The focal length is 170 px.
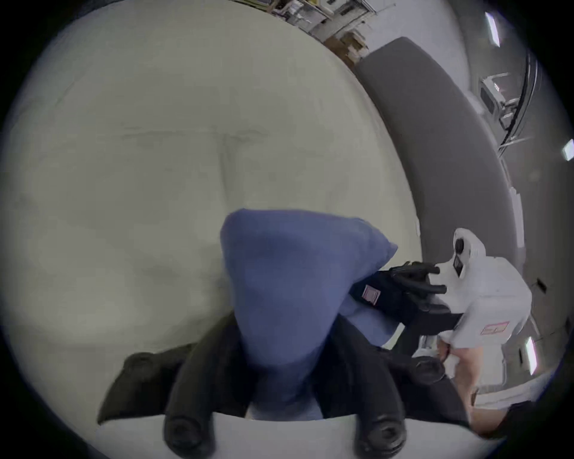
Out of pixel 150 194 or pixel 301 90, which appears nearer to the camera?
pixel 150 194

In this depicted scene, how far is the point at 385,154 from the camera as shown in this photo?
482 mm

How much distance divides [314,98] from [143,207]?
1.102 ft

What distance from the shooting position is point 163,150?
0.104m

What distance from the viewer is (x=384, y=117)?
2.200ft

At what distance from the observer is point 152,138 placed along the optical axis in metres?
0.098

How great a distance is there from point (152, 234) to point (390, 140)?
88.6cm

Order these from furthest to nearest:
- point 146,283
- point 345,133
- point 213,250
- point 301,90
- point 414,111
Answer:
point 414,111, point 345,133, point 301,90, point 213,250, point 146,283

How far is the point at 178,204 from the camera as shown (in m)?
0.108

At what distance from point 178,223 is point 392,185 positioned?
0.545 metres

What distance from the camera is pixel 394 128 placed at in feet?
2.108

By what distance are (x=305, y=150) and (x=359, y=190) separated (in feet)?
0.440

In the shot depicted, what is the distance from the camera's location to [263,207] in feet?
0.503

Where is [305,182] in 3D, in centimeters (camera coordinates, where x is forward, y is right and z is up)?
(19.6, 2.2, 5.7)

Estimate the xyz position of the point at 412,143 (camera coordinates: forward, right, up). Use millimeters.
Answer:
(587, 588, 407)

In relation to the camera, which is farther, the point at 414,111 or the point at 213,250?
the point at 414,111

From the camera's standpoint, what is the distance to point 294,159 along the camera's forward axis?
0.191 metres

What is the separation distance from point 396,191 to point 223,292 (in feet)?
1.822

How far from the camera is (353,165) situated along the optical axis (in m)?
0.291

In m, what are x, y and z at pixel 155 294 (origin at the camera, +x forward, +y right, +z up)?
(0.088, -0.090, -0.044)

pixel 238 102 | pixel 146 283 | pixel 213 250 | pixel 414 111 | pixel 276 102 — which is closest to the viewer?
pixel 146 283

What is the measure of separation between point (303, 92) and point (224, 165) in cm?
24.4

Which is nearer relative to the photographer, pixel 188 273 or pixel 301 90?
pixel 188 273
